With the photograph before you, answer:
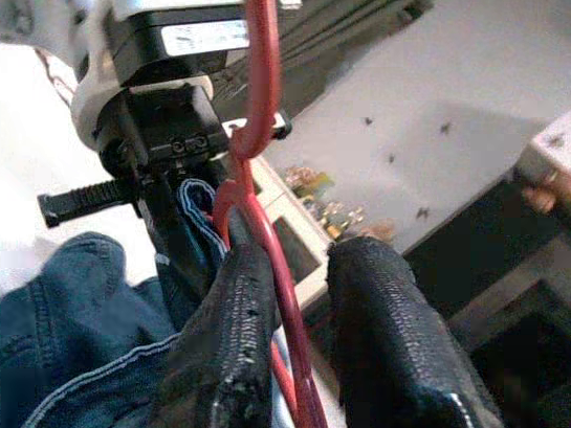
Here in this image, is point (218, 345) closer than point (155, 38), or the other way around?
point (218, 345)

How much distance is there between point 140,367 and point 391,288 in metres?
0.153

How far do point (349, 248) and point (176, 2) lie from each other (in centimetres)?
10.6

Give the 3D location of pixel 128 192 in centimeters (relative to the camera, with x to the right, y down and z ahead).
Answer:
(-8.2, -1.1, 21.7)

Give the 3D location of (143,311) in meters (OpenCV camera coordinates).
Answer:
(-0.096, 0.065, 0.280)

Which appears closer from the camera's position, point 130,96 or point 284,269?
point 284,269

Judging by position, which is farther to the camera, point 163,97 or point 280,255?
point 163,97

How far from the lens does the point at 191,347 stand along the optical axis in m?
0.063

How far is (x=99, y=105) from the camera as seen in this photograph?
189mm

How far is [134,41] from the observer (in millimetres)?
139

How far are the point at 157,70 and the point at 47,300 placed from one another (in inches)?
5.92

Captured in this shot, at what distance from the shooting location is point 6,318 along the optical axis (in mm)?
221

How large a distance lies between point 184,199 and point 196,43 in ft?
0.207

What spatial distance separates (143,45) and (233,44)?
0.032m

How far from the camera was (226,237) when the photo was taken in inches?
6.09

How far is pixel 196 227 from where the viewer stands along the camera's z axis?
16.9cm

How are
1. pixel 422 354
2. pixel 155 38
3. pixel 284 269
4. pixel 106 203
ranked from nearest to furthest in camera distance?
1. pixel 422 354
2. pixel 284 269
3. pixel 155 38
4. pixel 106 203

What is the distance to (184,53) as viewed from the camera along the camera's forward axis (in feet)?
0.464

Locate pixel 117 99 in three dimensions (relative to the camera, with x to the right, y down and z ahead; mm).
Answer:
(-73, -50, 180)

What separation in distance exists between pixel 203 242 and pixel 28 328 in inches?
4.75

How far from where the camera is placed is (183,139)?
18.1cm

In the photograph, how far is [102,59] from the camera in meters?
0.169

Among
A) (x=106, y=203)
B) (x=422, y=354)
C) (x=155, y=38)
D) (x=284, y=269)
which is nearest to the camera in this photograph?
(x=422, y=354)
